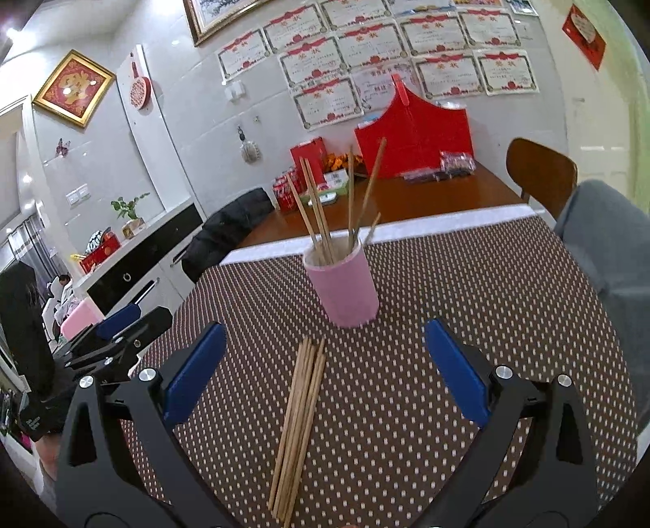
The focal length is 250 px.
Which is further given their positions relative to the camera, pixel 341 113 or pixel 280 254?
pixel 341 113

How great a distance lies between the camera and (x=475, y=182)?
0.61m

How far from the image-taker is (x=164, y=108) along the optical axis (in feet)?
3.58

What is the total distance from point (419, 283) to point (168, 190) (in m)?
1.62

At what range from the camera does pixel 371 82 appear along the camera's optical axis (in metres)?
0.85

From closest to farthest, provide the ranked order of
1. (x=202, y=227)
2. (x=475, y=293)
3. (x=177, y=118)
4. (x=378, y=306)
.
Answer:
(x=475, y=293)
(x=378, y=306)
(x=202, y=227)
(x=177, y=118)

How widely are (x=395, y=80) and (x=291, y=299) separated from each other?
769 millimetres

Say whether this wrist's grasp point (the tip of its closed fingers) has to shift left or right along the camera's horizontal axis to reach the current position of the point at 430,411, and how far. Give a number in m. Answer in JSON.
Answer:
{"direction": "right", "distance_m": 0.106}

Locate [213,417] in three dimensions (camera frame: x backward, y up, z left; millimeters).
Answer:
(-265, -232, 157)

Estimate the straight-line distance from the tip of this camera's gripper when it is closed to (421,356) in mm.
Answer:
196

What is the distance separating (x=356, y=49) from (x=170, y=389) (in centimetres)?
114.0

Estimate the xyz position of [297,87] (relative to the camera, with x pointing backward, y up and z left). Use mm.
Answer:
(-929, 716, 127)

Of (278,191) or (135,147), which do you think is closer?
(278,191)

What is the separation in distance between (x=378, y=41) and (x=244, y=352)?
3.702 ft

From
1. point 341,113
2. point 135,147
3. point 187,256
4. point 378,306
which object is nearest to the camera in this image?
point 378,306

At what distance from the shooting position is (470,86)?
0.73 metres

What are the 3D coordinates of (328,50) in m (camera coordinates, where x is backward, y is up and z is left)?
(-0.803, 0.837, -0.008)

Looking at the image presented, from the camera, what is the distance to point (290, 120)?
102.1 cm

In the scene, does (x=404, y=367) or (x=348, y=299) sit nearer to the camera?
(x=404, y=367)

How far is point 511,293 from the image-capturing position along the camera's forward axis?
10.88 inches

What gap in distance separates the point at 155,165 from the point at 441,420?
5.931 ft

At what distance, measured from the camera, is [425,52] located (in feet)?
2.32

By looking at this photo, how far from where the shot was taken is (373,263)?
0.46 meters

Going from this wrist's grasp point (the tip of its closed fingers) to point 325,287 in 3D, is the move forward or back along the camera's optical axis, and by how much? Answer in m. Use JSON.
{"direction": "forward", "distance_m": 0.185}

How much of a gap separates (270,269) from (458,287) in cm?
39.5

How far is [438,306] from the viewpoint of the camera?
31.6 centimetres

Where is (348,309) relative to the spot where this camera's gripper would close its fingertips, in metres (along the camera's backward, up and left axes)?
(-0.200, -0.042, -0.029)
